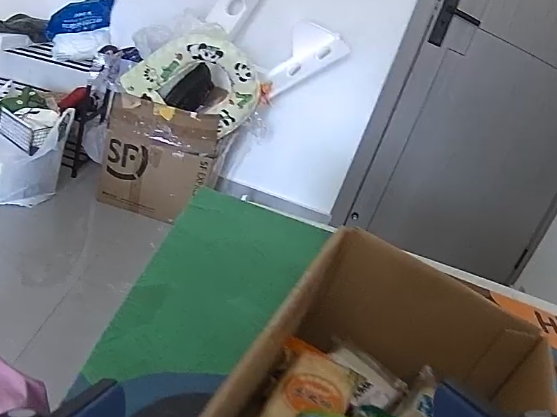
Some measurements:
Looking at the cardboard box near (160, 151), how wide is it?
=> 0.39m
